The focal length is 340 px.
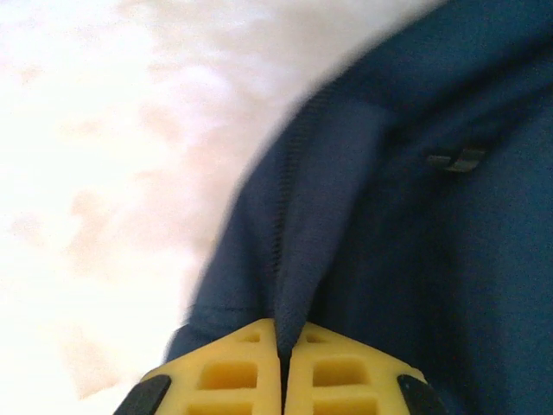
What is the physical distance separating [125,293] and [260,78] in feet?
0.350

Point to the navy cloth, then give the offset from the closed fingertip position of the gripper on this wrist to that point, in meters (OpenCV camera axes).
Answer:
(432, 259), offset (0.064, -0.015, 0.048)

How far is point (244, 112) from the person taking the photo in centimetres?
14.3

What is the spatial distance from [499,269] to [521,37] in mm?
91

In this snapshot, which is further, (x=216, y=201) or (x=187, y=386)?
(x=216, y=201)

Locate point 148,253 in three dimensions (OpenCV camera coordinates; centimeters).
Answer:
(-5.4, 1.8, 14.1)

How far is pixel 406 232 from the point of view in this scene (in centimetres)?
14.3

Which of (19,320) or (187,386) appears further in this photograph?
(19,320)

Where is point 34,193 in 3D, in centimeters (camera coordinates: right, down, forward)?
(-10.5, -0.8, 14.5)

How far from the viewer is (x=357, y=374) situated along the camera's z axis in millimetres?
68

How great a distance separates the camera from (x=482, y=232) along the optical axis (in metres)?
0.134

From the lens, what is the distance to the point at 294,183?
0.337ft

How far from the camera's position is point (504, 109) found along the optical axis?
13.7cm

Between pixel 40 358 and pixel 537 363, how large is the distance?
0.196 m

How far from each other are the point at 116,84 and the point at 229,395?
0.453ft

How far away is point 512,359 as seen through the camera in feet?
0.415

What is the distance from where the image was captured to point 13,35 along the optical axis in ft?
0.491

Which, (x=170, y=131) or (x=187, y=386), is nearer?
(x=187, y=386)
